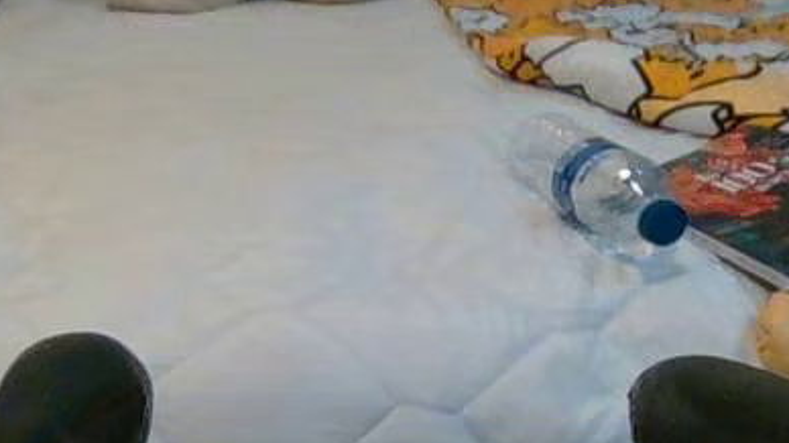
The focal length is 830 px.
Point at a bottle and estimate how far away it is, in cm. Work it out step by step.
Location: (607, 190)
Opposite edges: (568, 220), (627, 150)
Apparent size = sqrt((627 - 568)^2 + (220 - 150)^2) = 92 px
Physical size ≈ 6.1 cm
Distance from the camera = focal length * physical size / apparent size = 830 * 6.1 / 92 = 55.0 cm
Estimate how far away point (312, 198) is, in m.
0.652
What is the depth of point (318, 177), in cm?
68.8
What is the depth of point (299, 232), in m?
0.602
